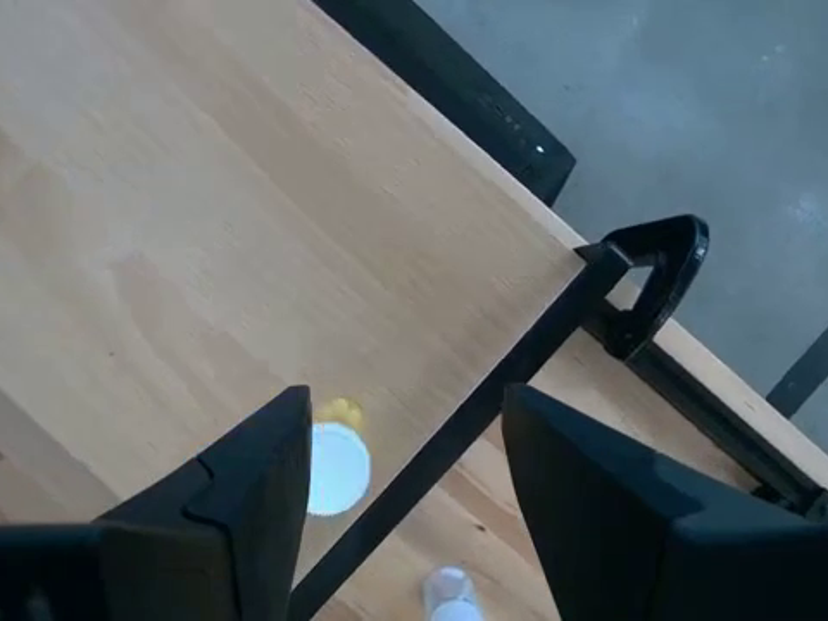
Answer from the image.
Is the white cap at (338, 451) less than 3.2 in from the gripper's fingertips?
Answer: yes
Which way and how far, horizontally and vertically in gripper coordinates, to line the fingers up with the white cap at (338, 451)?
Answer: 0.7 in left / 1.6 in down
